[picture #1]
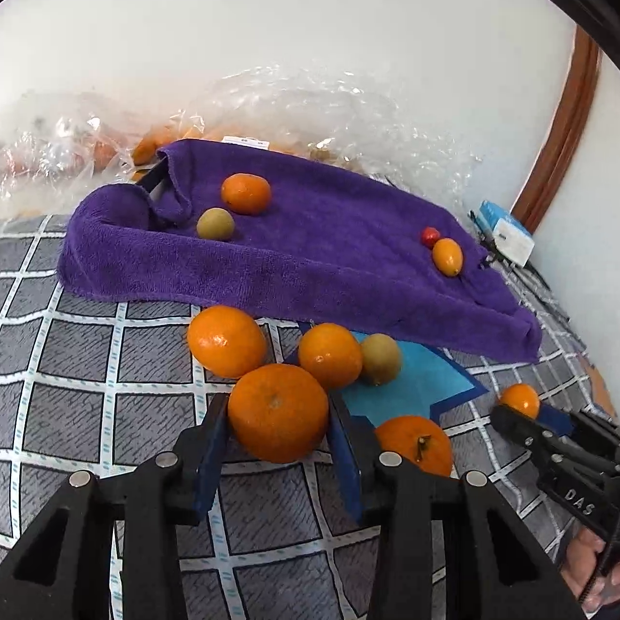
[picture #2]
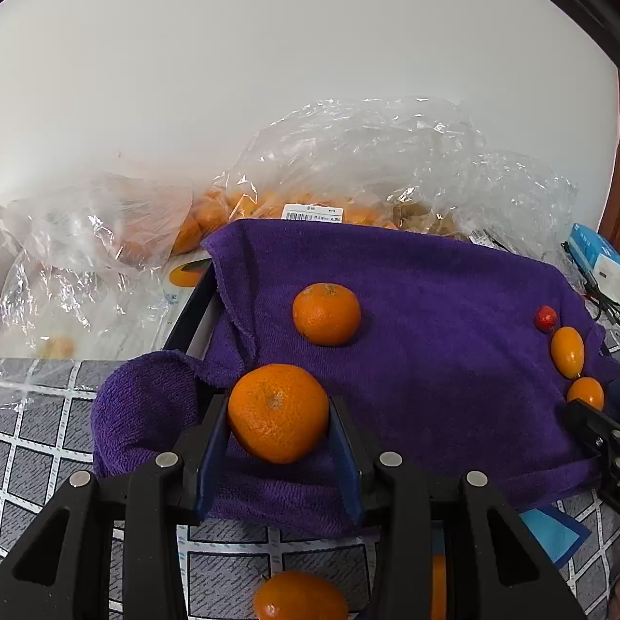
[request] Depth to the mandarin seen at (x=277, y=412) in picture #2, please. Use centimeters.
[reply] Around 10.1 cm.
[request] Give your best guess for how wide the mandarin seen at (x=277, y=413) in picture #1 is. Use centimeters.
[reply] Around 3.7 cm.
